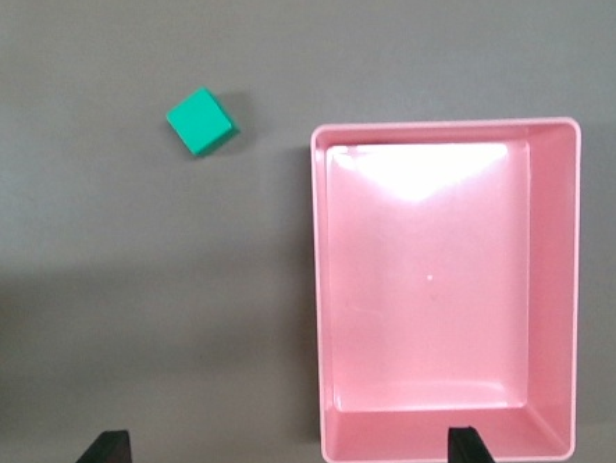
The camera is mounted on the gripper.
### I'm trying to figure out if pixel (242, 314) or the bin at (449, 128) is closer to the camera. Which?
The bin at (449, 128).

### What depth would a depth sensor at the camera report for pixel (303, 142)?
589 millimetres.

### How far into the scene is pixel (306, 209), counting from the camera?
596 millimetres.

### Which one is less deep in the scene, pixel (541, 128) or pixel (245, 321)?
Pixel (541, 128).

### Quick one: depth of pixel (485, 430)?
561 millimetres.

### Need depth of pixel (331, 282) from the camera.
602 millimetres.

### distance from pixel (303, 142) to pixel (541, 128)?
242 millimetres.

